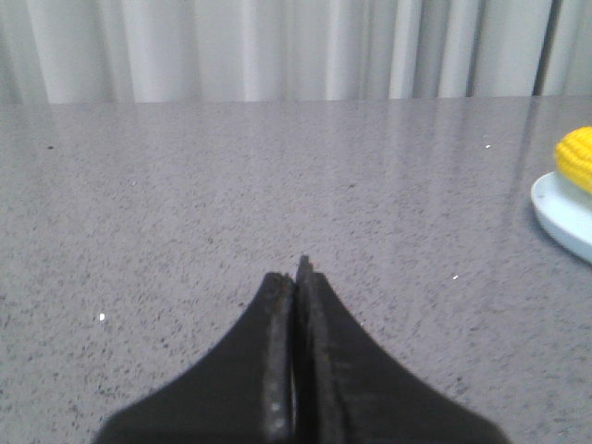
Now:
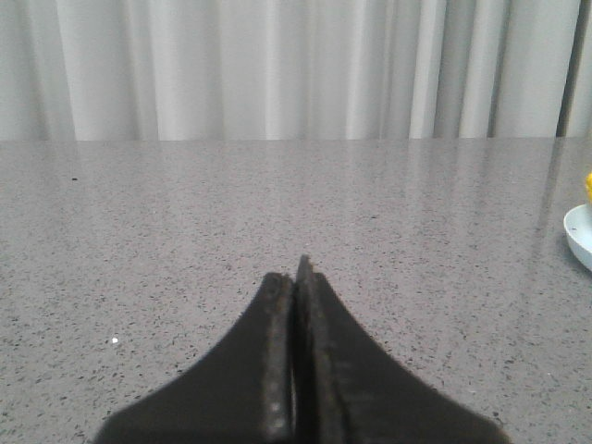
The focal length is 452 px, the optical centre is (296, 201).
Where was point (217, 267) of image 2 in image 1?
[199, 241]
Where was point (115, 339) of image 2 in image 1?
[102, 316]
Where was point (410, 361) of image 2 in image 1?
[382, 330]
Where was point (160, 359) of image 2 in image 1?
[147, 334]
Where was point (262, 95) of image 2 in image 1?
[240, 55]
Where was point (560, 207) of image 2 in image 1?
[530, 173]
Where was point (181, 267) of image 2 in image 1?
[164, 241]
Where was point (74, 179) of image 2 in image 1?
[50, 148]
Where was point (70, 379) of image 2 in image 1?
[61, 356]
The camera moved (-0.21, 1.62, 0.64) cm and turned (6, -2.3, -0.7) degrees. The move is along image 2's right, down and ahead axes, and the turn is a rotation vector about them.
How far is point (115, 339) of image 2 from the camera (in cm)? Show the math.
In image 1: (102, 316)
Lens distortion: small
Corrected for the turn = (102, 316) rotated by (-6, 2.3, 0.7) degrees = (116, 363)
Parallax in y = 363 − 339 = 24 px
Pixels from centre = 363 − 201 = 162 px
Depth = (focal length × move down − pixels from centre × move ahead) / parallax = (452 × 1.62 − 162 × 0.64) / 24 = (732.24 − 103.68) / 24 = 628.56 / 24 = 26.2 cm
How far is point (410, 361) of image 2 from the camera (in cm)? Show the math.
In image 1: (382, 330)
Lens distortion: small
Corrected for the turn = (382, 330) rotated by (-6, 2.3, 0.7) degrees = (403, 386)
Parallax in y = 386 − 361 = 25 px
Pixels from centre = 386 − 201 = 185 px
Depth = (focal length × move down − pixels from centre × move ahead) / parallax = (452 × 1.62 − 185 × 0.64) / 25 = (732.24 − 118.4) / 25 = 613.84 / 25 = 24.6 cm
